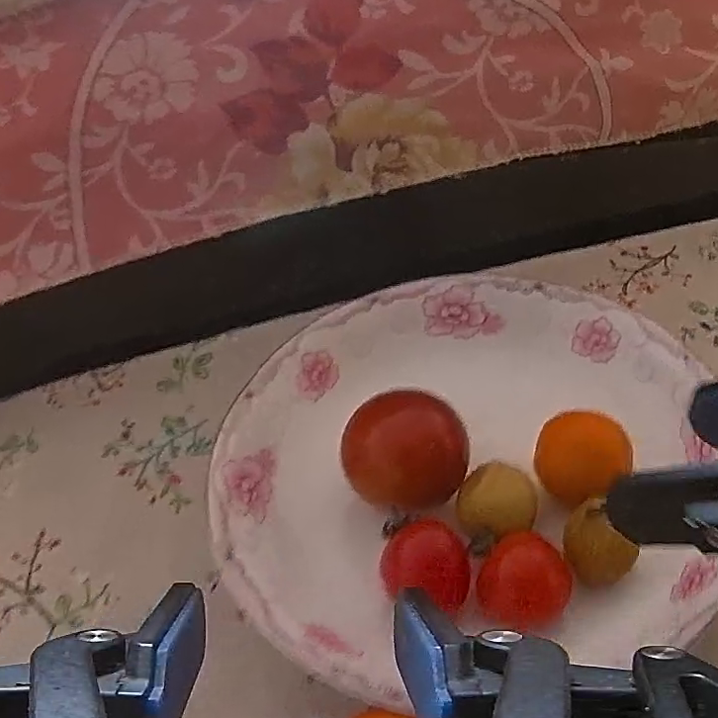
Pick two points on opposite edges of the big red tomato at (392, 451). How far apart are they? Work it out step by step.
Physical size ≈ 4.2 cm
Endpoints: (341, 456), (470, 446)
Apparent size = √((470 − 341)² + (456 − 446)²) = 129 px
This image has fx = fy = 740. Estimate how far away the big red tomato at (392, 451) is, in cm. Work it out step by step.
Depth = focal length × physical size ÷ apparent size = 740 × 4.2 ÷ 129 = 24.1 cm
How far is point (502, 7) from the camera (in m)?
0.278
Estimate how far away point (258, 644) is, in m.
0.237
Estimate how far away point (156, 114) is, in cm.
28.5
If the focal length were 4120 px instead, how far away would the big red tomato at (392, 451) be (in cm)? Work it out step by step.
Depth = focal length × physical size ÷ apparent size = 4120 × 4.2 ÷ 129 = 134.1 cm
